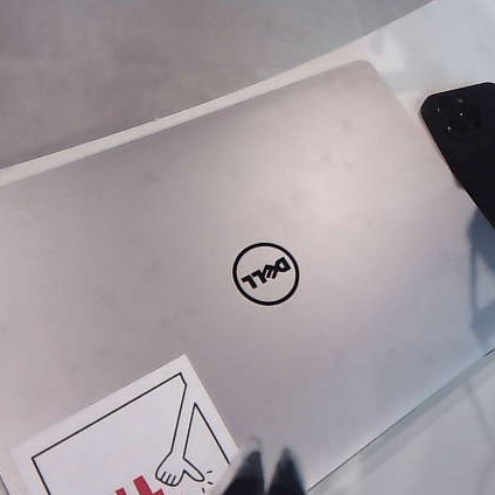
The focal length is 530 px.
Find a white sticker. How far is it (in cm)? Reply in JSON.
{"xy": [132, 466], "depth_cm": 26.0}
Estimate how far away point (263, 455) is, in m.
0.28
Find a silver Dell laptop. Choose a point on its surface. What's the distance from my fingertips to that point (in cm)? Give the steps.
Where the fingertips would meet: pixel (268, 470), depth ≈ 9.5 cm
Silver Dell laptop: pixel (288, 239), depth ≈ 32.9 cm
Forward = object depth − fingertip depth = 32.9 − 9.5 = 23.4 cm
Right of the fingertips ≈ -1.0 cm
Down from the fingertips ≈ -4.9 cm
Distance = √(forward² + right² + down²) = √(23.4² + (-1.0)² + (-4.9)²) = 23.9 cm
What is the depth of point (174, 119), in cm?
34.9
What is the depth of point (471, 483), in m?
0.32
